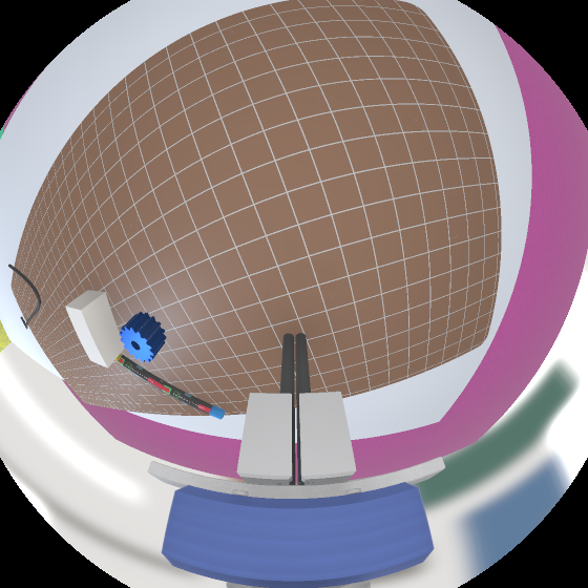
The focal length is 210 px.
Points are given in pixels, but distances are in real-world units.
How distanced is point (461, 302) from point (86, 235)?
0.940 ft

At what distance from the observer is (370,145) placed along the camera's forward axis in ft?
0.266

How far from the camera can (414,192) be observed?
9.0 cm

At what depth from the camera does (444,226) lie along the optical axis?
3.80 inches

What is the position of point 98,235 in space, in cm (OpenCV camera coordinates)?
(-14.2, -4.2, 10.0)

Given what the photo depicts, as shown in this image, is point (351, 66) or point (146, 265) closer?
point (351, 66)

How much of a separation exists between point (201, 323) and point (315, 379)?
0.093 m

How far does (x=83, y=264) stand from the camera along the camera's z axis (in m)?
0.109

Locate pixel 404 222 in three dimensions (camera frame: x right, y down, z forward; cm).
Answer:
(6.0, -3.9, 9.8)

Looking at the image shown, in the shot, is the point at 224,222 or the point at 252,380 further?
the point at 252,380

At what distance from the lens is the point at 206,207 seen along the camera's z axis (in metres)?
0.097

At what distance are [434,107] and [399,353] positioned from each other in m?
0.167

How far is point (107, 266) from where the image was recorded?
11.1cm

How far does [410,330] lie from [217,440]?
2.714 metres

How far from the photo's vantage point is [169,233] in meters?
0.102

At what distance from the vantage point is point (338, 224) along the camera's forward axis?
10.0cm

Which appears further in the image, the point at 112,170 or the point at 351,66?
the point at 112,170

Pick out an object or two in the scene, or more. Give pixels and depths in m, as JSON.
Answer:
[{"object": "gear", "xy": [144, 335], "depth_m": 0.115}, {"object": "block", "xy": [96, 327], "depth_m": 0.109}, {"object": "pen", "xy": [169, 389], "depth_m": 0.155}]
